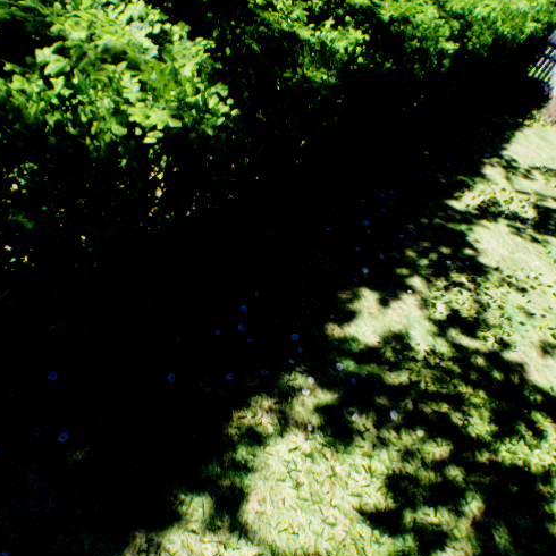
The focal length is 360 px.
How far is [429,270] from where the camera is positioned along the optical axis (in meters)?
5.65

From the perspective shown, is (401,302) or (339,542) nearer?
(339,542)

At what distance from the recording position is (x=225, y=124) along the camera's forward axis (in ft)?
9.54

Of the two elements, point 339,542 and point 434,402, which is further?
point 434,402

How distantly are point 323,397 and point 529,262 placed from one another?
200 inches

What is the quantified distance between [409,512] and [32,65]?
4491 millimetres

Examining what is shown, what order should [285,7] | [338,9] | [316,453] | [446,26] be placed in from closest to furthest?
[316,453]
[285,7]
[338,9]
[446,26]

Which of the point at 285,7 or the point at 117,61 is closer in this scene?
the point at 117,61

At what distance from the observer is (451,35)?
21.0 ft

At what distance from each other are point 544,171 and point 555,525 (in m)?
8.77

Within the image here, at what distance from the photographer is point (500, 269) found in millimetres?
6131

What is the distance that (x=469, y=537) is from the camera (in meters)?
3.23

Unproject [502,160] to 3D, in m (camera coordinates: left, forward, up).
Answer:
(-5.43, 9.20, 2.80)

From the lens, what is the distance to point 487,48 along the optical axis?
7520 mm

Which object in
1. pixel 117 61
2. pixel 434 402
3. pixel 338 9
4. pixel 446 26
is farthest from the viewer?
pixel 446 26

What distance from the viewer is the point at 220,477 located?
2981mm

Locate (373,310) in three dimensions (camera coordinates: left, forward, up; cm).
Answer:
(-125, 476, -44)

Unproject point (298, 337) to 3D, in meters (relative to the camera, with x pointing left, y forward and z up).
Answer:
(-0.24, 4.16, -0.70)

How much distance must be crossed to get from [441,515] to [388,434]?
809mm

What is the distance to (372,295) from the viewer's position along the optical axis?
4.94 m

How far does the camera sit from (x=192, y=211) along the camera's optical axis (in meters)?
2.97

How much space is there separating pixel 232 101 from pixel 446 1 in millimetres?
6943

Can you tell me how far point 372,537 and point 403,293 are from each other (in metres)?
3.07
